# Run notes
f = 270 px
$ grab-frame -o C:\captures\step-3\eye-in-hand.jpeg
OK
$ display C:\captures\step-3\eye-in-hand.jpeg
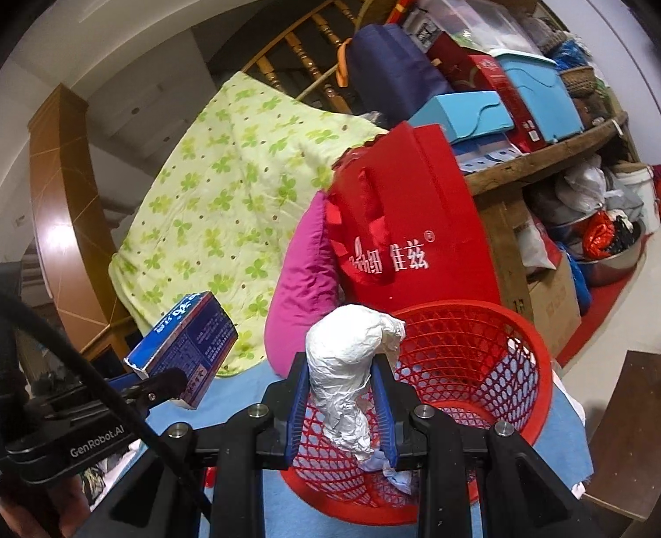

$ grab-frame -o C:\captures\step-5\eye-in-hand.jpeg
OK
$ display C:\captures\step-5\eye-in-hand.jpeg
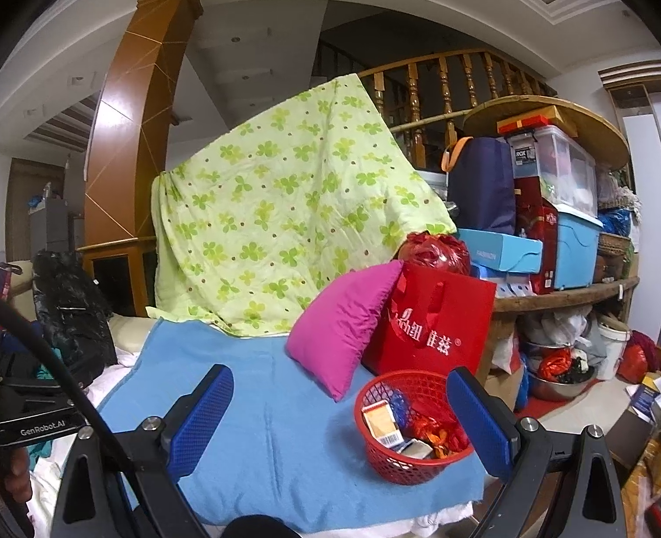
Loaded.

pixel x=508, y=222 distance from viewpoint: 31.1 inches.
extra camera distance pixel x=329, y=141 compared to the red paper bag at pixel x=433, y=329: 25.6 inches.
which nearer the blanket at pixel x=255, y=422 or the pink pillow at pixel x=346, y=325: The blanket.
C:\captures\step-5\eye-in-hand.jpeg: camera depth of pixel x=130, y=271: 42.0 inches.
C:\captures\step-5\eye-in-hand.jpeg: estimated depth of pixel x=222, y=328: 41.3 inches.
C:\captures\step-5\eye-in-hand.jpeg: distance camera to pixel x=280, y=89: 129.6 inches.
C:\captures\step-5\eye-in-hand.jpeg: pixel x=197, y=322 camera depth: 38.0 inches.
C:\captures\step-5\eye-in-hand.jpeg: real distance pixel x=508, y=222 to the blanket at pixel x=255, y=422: 39.0 inches.
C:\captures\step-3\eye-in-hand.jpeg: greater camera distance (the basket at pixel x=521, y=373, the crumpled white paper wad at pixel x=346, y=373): The basket.
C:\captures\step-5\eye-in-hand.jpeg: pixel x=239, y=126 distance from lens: 50.7 inches.
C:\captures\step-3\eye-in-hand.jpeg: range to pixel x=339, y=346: 4.3 inches.
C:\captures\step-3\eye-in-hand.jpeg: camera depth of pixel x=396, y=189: 12.5 inches.
